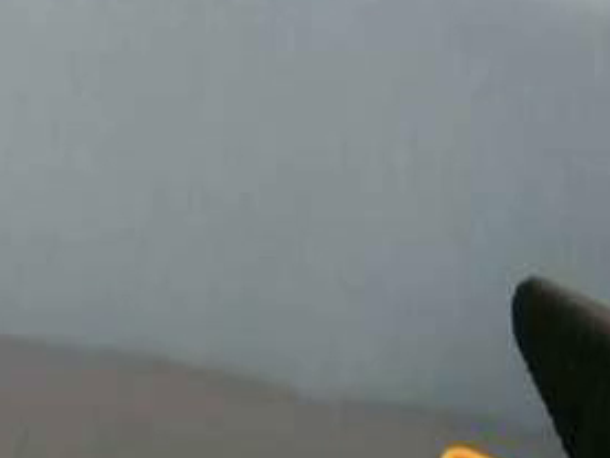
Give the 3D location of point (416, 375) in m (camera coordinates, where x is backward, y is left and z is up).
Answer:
(-0.790, -0.115, -0.118)

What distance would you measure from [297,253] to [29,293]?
28.2 centimetres

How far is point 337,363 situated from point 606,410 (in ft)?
2.198

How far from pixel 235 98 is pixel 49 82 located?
0.604 feet

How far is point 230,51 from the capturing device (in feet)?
2.322

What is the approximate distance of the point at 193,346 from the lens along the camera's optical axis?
748mm

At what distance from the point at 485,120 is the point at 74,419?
452 millimetres

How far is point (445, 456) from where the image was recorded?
1.999 feet

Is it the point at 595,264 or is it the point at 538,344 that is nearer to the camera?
the point at 538,344

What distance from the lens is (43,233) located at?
710mm

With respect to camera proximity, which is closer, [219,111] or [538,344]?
[538,344]

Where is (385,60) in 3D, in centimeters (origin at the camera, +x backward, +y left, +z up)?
(-72.6, -7.3, 12.0)

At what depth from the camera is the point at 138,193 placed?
718 mm

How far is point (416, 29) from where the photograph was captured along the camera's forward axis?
2.376 feet

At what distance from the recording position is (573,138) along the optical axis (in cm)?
76.0

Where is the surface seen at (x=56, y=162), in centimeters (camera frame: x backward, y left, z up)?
(-70.2, 25.2, 5.1)

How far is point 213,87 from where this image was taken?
28.00 inches

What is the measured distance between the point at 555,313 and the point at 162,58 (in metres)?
0.619

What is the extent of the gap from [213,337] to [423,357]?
0.224m

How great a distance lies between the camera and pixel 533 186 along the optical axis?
0.765 meters
